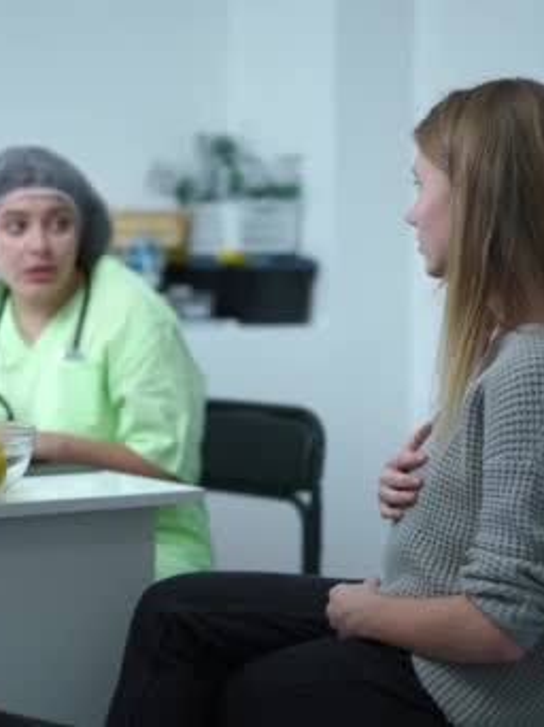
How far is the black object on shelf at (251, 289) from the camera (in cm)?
571.5
